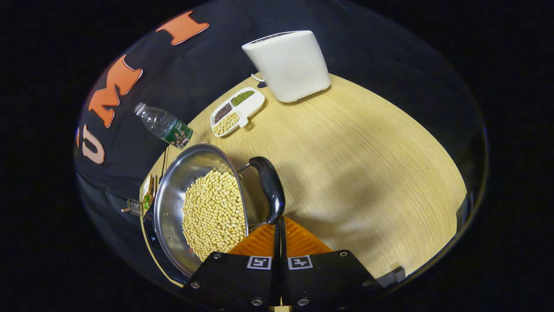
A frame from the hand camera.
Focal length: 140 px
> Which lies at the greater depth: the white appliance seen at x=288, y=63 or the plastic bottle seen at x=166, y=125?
plastic bottle
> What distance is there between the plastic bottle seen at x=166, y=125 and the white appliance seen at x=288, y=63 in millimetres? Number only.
259
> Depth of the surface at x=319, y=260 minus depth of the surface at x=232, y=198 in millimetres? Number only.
-153
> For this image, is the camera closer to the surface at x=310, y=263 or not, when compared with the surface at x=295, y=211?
Yes.
